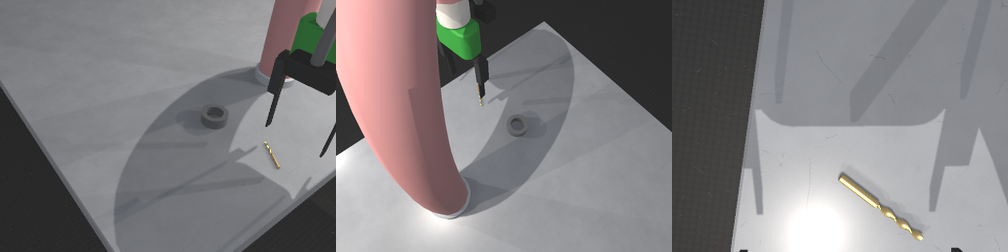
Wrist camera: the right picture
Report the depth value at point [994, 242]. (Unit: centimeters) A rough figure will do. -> 20 cm.
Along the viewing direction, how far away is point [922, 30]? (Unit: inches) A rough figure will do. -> 7 in.
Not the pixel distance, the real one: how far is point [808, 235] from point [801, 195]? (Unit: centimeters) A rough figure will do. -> 2 cm.
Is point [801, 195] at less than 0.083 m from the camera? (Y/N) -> N.
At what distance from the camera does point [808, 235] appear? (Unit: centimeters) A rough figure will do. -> 19 cm.
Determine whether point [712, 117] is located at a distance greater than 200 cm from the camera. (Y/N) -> N.
